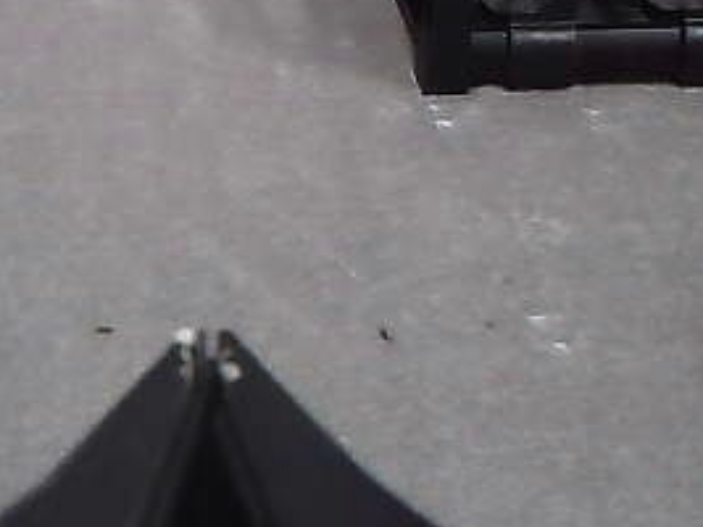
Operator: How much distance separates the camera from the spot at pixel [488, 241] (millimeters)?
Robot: I'd estimate 350 millimeters.
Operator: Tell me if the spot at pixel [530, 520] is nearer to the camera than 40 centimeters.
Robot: Yes
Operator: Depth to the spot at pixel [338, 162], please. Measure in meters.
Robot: 0.372 meters.
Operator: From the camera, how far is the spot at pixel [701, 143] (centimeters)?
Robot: Somewhere near 39.8 centimeters.
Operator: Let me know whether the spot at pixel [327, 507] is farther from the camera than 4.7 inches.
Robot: No
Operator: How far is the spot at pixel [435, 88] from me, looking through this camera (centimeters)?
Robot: Maybe 40.8 centimeters.
